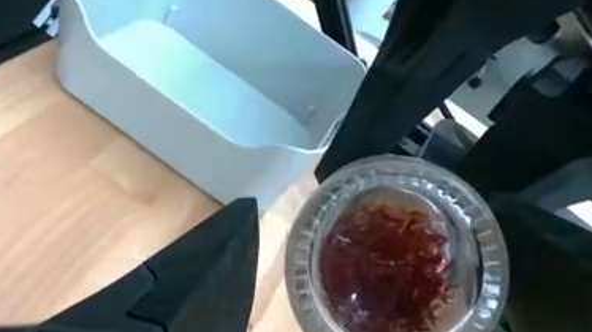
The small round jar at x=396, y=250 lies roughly 0.6 in from the fingertips.
